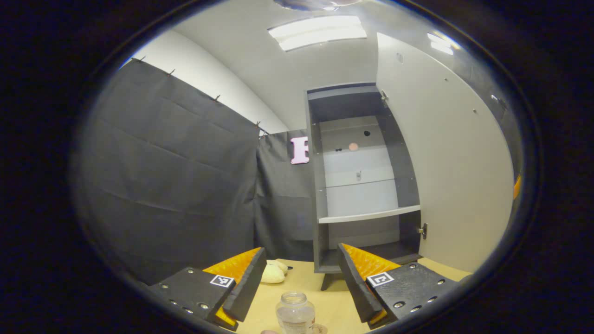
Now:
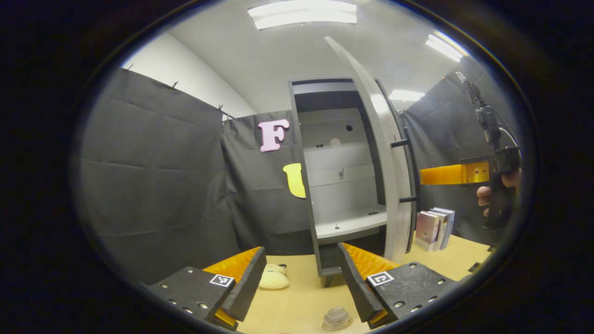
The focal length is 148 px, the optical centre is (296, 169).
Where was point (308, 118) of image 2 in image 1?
[328, 126]
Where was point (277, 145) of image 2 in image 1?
[307, 159]
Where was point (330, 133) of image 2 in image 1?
[349, 139]
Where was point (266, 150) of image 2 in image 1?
[296, 163]
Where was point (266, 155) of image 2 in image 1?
[296, 167]
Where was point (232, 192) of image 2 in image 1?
[260, 197]
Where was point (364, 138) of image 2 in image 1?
[381, 141]
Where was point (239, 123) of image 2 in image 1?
[273, 138]
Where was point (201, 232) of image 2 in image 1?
[220, 224]
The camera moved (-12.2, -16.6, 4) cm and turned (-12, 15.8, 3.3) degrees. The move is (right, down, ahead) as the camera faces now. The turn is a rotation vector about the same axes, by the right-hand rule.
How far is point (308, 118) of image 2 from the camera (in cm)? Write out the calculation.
Same point in image 1: (328, 126)
Lens distortion: too large to triangulate
Estimated depth ≈ 79.6 cm
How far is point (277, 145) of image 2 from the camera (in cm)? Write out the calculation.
Same point in image 1: (307, 159)
Lens distortion: small
With the camera's turn undone = (307, 159) rotated by (12, -15.8, -3.3) degrees = (264, 127)
Disparity in y = 127 - 145 = -18 px
Pixels from centre = 127 - 169 = -42 px
Depth = (focal length × move down - pixels from centre × move ahead) / disparity = (148 × (-16.6) - (-42) × 4) / (-18) = (-2456.8 - (-168)) / (-18) = -2288.8 / (-18) = 127.2 cm
